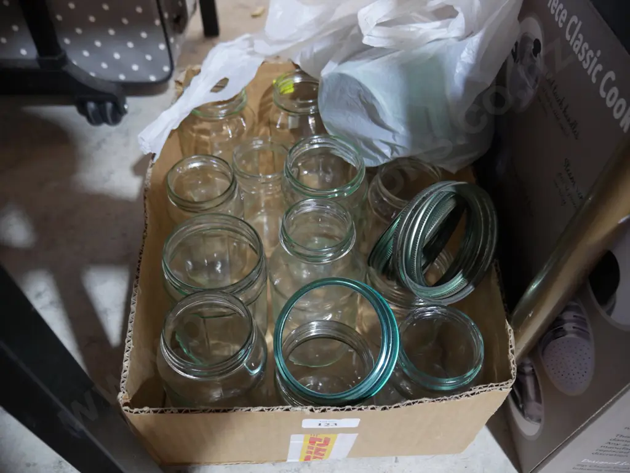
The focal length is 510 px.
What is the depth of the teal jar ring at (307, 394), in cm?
39.2
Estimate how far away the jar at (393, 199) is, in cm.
57.3
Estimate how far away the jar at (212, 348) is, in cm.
44.5
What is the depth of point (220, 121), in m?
0.55
